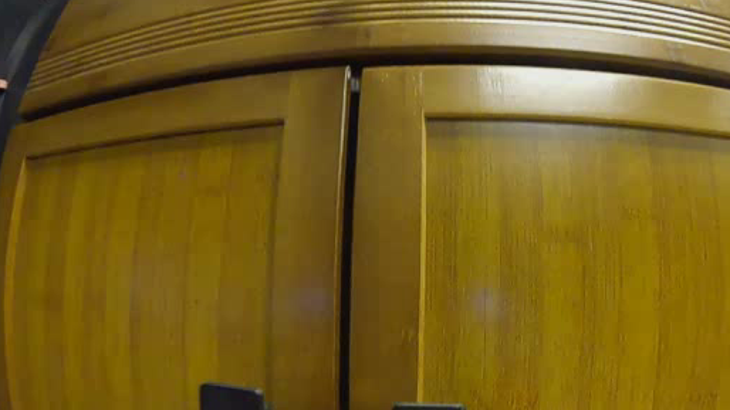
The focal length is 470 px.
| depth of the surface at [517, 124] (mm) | 210 |
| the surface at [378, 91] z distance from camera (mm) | 227 |
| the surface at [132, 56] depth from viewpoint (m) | 0.273 |
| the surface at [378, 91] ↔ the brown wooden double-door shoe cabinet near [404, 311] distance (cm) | 12.4 |
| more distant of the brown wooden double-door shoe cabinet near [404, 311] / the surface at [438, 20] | surface at [438, 20] |
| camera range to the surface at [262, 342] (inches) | 8.2 |
